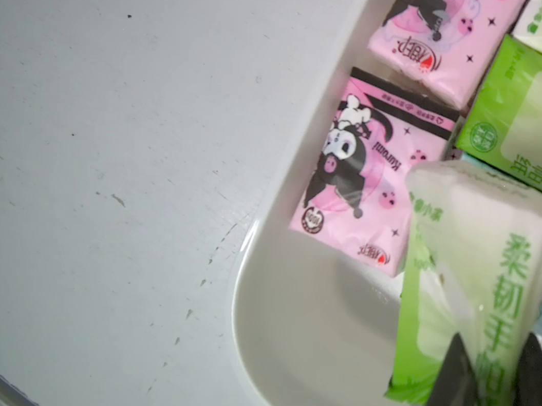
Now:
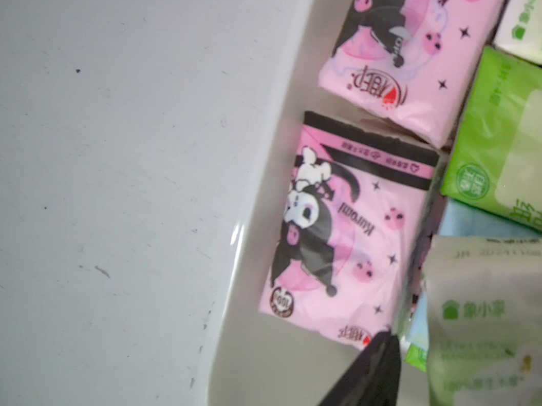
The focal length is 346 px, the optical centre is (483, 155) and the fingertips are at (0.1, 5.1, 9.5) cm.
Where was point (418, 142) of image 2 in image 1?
[443, 102]
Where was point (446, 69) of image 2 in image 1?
[474, 47]
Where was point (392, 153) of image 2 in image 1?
[422, 107]
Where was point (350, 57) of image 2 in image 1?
[397, 28]
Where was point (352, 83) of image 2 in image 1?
[397, 48]
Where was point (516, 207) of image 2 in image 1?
[516, 161]
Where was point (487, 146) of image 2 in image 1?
[499, 110]
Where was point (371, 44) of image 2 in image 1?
[416, 20]
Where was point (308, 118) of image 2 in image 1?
[354, 72]
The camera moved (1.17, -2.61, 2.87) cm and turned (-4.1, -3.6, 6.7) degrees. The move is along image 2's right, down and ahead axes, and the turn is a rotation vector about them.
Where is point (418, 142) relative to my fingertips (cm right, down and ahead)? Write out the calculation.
Match in image 1: (443, 102)
Lens distortion: small
Corrected for the turn = (443, 102) rotated by (4.1, 3.6, -6.7) degrees = (457, 81)
Disparity in y = 81 - 142 = -61 px
Pixels from centre = 81 - 155 = -74 px
Depth = (focal length · move down - pixels from centre · move ahead) / disparity = (346 · (-2.61) - (-74) · 2.87) / (-61) = (-903.06 - (-212.38)) / (-61) = -690.68 / (-61) = 11.3 cm
Right of the camera = (x - centre x) · depth / focal length = (418 - 483) · 11.3 / 346 = -2.1 cm
Down from the camera = (y - centre y) · depth / focal length = (142 - 155) · 11.3 / 346 = -0.4 cm
Offset = (right, down, depth) - fingertips = (-2.1, -0.4, 11.3) - (0.1, 5.1, 9.5) = (-2.2, -5.5, 1.8) cm
Between the fingers? no
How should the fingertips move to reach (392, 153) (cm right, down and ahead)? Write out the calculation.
Match in image 1: (422, 107)
Lens distortion: small
Corrected for the turn = (422, 107) rotated by (4.1, 3.6, -6.7) degrees = (437, 88)
Disparity in y = 88 - 153 = -65 px
Pixels from centre = 88 - 155 = -67 px
Depth = (focal length · move down - pixels from centre · move ahead) / disparity = (346 · (-2.61) - (-67) · 2.87) / (-65) = (-903.06 - (-192.29)) / (-65) = -710.77 / (-65) = 10.9 cm
Right of the camera = (x - centre x) · depth / focal length = (392 - 483) · 10.9 / 346 = -2.9 cm
Down from the camera = (y - centre y) · depth / focal length = (153 - 155) · 10.9 / 346 = -0.1 cm
Offset = (right, down, depth) - fingertips = (-2.9, -0.1, 10.9) - (0.1, 5.1, 9.5) = (-3.0, -5.2, 1.4) cm
Between the fingers? no
